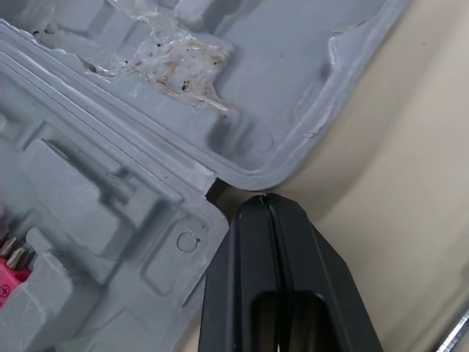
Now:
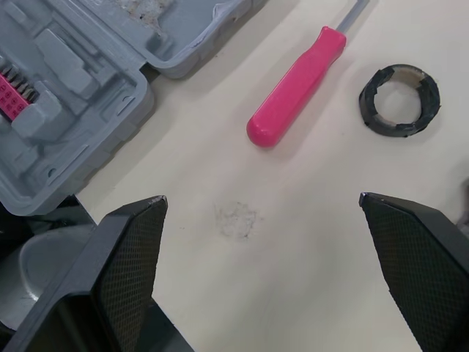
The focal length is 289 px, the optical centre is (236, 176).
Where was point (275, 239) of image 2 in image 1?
out of view
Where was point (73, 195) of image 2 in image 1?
out of view
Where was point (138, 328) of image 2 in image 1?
on the gripper
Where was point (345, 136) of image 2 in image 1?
out of view
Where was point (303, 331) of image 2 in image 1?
out of view
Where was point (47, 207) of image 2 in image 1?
out of view
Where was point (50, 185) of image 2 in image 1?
out of view
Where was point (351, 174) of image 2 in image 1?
out of view
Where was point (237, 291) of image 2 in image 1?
out of view
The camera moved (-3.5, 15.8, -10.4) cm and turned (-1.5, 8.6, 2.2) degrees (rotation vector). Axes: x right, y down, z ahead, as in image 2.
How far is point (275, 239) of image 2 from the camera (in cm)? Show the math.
Match in image 1: out of view, so can't triangulate
Estimated depth ≈ 17.0 cm
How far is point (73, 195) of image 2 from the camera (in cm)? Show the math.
Match in image 1: out of view, so can't triangulate
Estimated depth ≈ 19.2 cm
